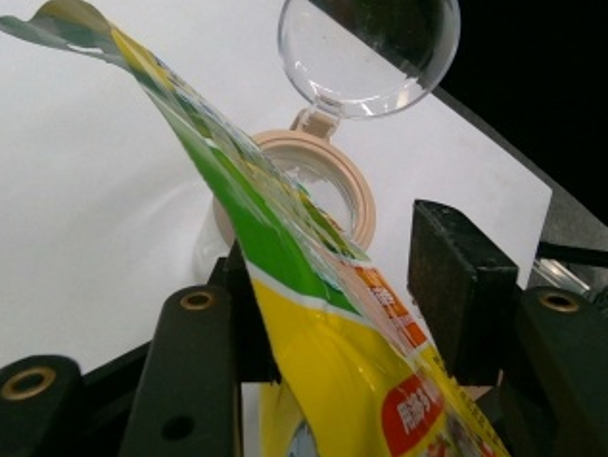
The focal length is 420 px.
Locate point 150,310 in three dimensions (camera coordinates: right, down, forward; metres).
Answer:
(-0.090, 0.048, 0.246)

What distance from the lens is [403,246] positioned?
1.093ft

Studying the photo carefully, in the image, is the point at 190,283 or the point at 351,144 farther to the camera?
the point at 351,144

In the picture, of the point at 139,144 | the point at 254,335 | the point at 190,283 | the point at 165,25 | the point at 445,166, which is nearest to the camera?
the point at 254,335

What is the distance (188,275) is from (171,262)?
0.045 ft

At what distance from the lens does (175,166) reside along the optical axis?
291 millimetres

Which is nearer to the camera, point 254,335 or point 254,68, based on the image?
point 254,335

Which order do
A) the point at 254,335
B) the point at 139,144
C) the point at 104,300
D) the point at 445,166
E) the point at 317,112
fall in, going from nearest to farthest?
the point at 254,335
the point at 317,112
the point at 104,300
the point at 139,144
the point at 445,166

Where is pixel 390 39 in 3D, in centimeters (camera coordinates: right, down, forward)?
(4.0, -8.8, 19.4)

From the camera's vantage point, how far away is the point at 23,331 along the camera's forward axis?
0.219 m

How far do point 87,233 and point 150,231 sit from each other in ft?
0.118

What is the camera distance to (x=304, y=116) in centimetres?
22.4

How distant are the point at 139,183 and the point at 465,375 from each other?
9.74 inches

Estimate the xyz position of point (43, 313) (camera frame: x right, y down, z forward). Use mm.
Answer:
(-141, 46, 225)

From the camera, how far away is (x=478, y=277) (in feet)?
0.245

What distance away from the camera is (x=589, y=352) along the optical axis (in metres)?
0.060

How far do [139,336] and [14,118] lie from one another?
162 millimetres

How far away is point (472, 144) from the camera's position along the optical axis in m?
0.417

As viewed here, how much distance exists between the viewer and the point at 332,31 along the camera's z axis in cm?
19.4

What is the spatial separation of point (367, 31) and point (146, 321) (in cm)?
19.5

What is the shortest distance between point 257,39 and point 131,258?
0.232 m

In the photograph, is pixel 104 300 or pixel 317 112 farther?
pixel 104 300

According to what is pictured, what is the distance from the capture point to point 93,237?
0.251m
